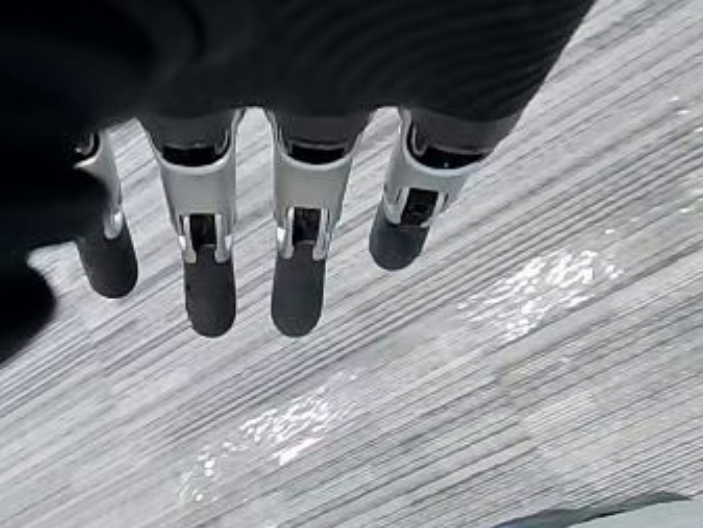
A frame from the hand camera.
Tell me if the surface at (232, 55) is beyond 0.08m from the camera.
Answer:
No.
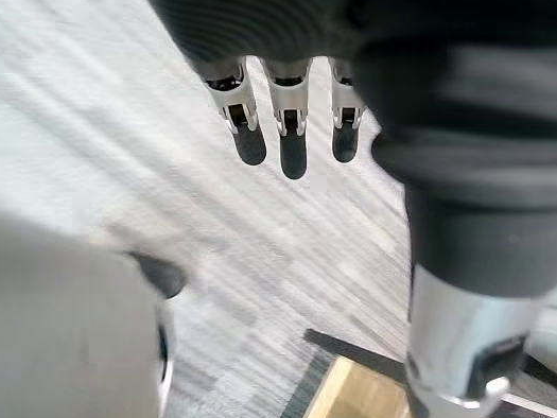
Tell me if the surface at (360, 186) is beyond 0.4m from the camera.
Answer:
Yes.
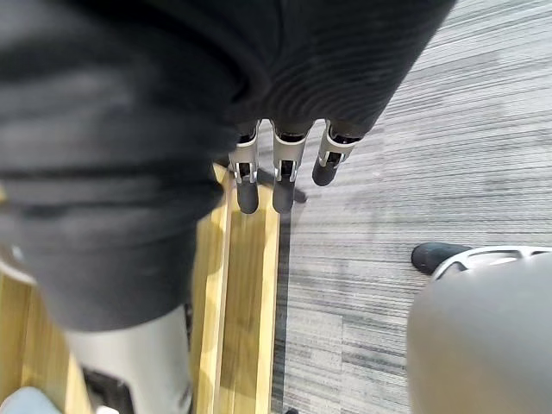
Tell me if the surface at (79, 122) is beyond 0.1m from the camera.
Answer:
No.
